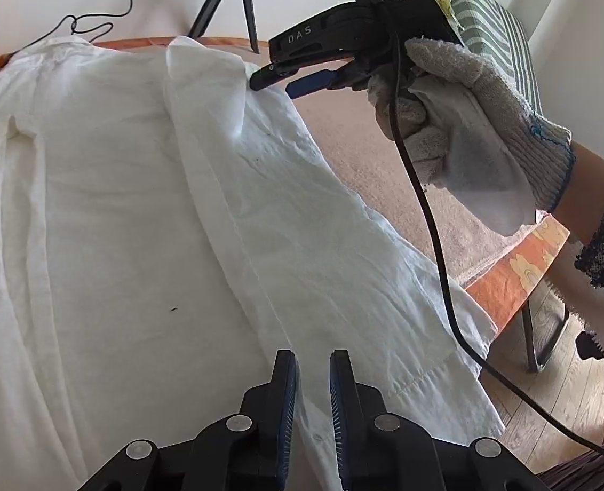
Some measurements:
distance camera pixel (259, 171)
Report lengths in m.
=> about 0.207 metres
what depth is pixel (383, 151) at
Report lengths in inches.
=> about 12.7 inches
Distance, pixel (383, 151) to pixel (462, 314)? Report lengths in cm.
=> about 19.6 centimetres
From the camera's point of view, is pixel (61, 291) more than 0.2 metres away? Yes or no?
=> no
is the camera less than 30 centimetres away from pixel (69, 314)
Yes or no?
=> yes
